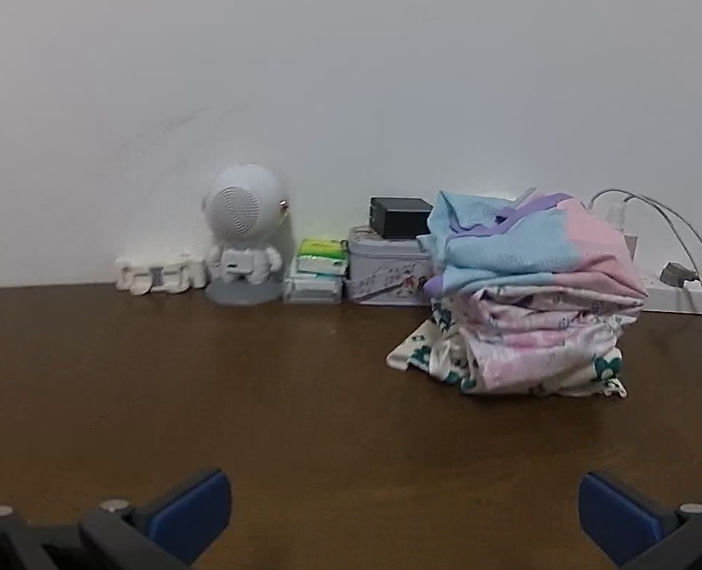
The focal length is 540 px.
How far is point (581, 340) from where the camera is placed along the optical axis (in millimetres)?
367

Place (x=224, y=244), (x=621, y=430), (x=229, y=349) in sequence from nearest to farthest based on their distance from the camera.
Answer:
(x=621, y=430) < (x=229, y=349) < (x=224, y=244)

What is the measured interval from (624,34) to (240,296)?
1.778 feet

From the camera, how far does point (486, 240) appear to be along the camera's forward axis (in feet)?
1.248

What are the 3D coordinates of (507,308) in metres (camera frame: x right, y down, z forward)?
(0.112, 0.016, 0.375)

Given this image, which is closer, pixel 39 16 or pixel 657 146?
pixel 39 16

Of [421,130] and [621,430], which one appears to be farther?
[421,130]

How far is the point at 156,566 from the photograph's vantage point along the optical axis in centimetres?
7.3

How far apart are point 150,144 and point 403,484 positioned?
18.28 inches

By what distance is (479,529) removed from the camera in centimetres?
26.2

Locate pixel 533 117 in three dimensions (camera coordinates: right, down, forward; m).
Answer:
(0.204, -0.197, 0.574)

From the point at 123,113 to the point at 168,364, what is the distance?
30.9 cm

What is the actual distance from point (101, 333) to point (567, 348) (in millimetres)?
409

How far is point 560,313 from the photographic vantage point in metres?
0.379

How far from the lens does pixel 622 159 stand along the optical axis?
591 mm

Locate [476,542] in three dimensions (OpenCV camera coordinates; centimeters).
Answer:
(6.4, 13.4, 25.4)

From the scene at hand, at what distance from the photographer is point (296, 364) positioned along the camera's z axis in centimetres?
43.5

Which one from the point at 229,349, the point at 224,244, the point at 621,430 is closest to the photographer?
the point at 621,430

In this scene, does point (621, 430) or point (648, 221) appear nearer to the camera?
point (621, 430)

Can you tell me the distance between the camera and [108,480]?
0.287 meters

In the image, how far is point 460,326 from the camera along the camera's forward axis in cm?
38.2

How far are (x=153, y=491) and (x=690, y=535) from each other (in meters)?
0.283

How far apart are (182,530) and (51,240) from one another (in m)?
0.591
